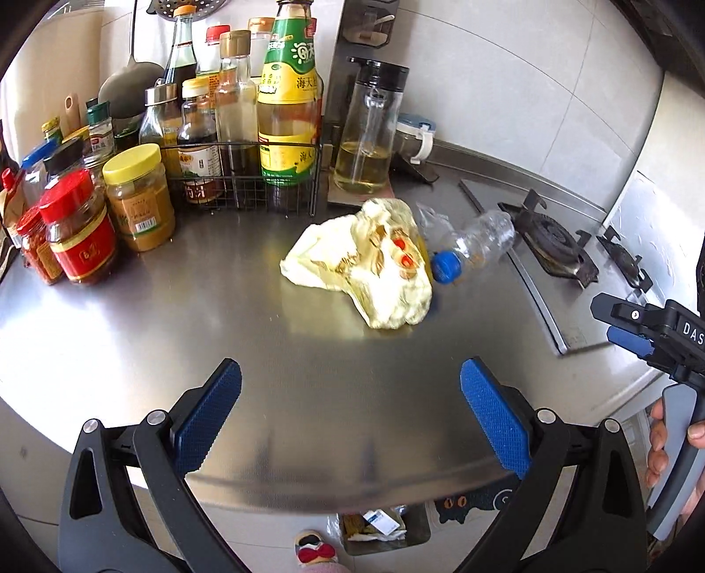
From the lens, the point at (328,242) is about 22.6 cm away.
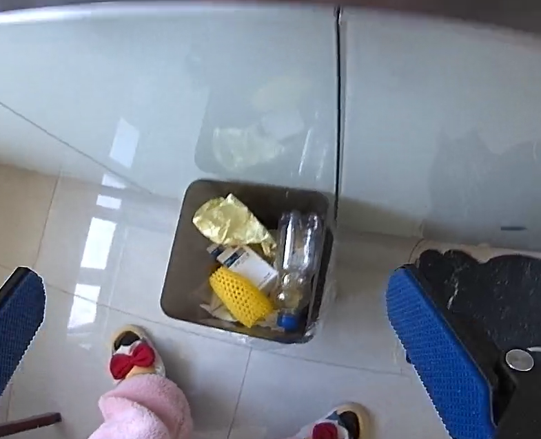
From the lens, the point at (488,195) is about 43.1 cm away.
